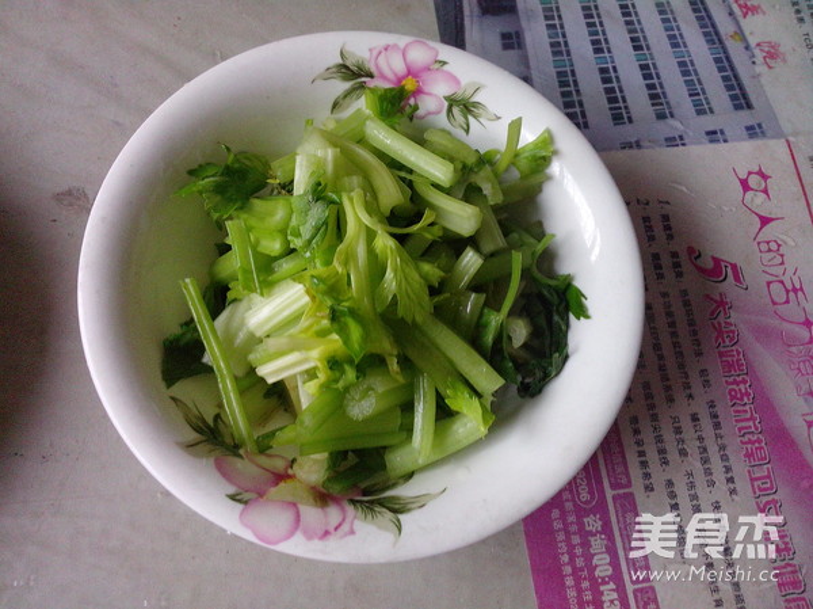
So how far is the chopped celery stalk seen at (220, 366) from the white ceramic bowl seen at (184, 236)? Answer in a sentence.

The distance separating the chopped celery stalk seen at (220, 366) and the white ceramic bowl seen at (184, 236) is roughly 5.0 cm.

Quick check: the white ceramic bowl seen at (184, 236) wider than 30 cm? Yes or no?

No

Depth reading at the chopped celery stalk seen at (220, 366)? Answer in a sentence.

Relative to the camera, the chopped celery stalk seen at (220, 366) sits at a depth of 27.1 cm.

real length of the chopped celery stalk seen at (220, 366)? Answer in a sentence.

Taking its longest dimension, the chopped celery stalk seen at (220, 366) measures about 5.7 cm.

